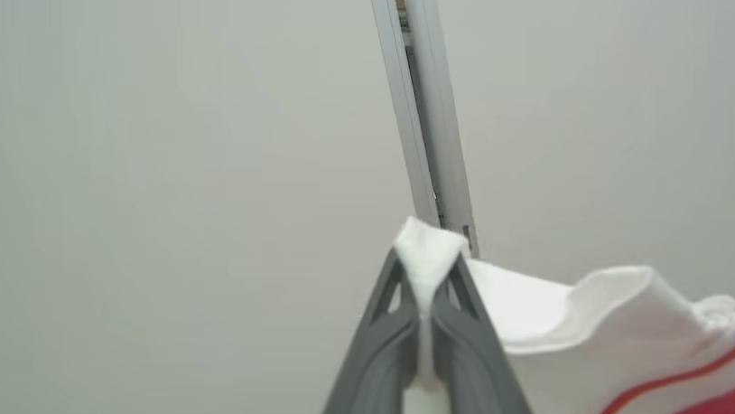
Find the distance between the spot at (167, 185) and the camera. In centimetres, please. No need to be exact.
53 cm

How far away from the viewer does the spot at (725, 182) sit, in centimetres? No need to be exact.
76 cm

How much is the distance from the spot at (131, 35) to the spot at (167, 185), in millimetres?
157 mm

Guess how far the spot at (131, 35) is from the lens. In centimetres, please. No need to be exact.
52 cm

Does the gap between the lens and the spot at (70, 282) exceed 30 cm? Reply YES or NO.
YES

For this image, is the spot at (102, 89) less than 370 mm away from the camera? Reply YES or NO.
NO

